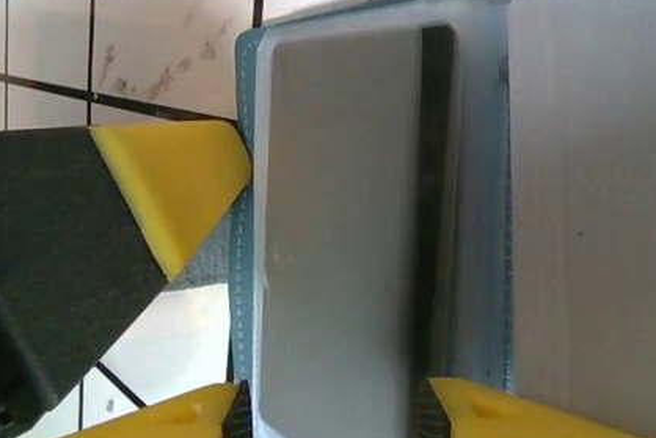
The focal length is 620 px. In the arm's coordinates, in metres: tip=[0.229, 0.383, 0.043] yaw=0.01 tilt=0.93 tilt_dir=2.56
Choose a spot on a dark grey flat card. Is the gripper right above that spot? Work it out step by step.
Dark grey flat card: at (338, 273)
Spot straight below the gripper: (402, 390)
Offset right in the image ≈ -0.016 m
Offset up in the image ≈ 0.018 m
Image right, in the arm's axes = (cos(yaw), sin(yaw)) = (cos(0.01), sin(0.01)) = (1.000, 0.010)
Image up, in the arm's axes = (-sin(yaw), cos(yaw)) = (-0.010, 1.000)
Move = offset right · image right + offset up · image up = -0.016 · (1.000, 0.010) + 0.018 · (-0.010, 1.000) = (-0.016, 0.018) m
New position = tip + move = (0.229, 0.383) + (-0.016, 0.018) = (0.213, 0.401) m
Length of the move = √((-0.016)² + 0.018²) = 0.024 m
Lined up (within 0.02 m)? 0.024 ≥ 0.02, so no
